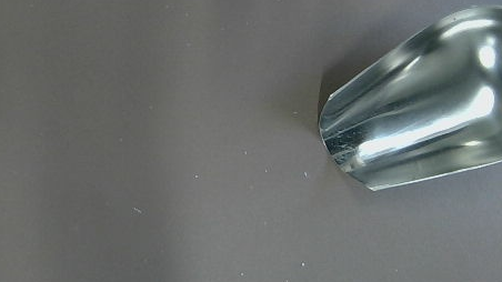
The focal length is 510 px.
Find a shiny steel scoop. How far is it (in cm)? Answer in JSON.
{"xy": [465, 96], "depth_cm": 32.5}
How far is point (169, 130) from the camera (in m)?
0.351
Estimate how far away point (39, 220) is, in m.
0.352
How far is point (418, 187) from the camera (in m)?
0.355
